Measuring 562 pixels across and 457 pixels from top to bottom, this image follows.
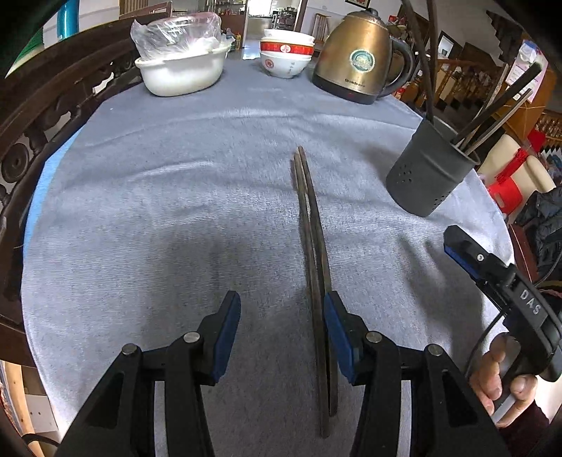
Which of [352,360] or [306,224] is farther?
[306,224]

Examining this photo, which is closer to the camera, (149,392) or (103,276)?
(149,392)

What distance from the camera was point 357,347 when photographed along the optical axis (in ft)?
0.230

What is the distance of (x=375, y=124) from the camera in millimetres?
325

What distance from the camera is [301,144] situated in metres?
0.246

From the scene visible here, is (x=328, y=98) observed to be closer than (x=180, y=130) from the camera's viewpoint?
No

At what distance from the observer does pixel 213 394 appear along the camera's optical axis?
0.362 ft

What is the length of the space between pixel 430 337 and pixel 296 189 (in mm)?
192

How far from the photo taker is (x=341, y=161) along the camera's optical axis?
0.241 m

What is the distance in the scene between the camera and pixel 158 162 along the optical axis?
19.8cm

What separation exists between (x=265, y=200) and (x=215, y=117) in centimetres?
16.8

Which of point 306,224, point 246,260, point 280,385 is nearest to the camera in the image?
point 280,385

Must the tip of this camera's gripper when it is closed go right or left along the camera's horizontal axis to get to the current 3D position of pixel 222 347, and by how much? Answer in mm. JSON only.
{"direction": "left", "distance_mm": 23}

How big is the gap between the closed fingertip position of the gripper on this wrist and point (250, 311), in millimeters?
27

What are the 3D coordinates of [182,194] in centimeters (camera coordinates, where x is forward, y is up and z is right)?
(18.1, 4.3, -9.0)

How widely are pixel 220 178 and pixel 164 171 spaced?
62 mm

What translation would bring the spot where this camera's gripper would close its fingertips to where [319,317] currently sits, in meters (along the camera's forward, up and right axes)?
(0.014, -0.019, 0.028)

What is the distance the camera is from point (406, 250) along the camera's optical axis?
7.55 inches

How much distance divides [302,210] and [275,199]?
2.6 cm

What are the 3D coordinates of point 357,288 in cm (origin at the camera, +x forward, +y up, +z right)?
(16.4, -3.8, 6.2)

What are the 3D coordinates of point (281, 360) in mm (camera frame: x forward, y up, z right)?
(129, -80, 1)

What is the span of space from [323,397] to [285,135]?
27.6cm

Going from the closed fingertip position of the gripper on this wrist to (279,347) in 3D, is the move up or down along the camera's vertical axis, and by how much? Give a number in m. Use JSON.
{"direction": "down", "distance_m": 0.037}

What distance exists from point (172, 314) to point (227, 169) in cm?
14.5

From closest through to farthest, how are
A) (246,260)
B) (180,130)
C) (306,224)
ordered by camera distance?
(246,260) < (306,224) < (180,130)

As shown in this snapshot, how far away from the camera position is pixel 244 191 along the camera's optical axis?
194mm

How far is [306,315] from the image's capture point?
14.8 cm
